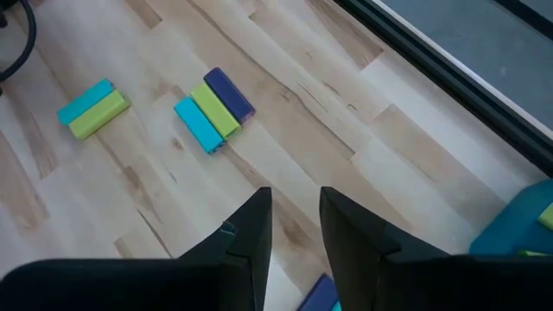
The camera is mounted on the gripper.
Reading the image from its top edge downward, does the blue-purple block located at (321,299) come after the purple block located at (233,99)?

yes

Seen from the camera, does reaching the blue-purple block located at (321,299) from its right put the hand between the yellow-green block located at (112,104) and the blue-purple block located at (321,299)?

no

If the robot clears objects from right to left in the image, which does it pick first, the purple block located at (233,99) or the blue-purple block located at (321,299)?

the blue-purple block

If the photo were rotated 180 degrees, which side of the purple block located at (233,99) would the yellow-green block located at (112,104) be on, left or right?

right

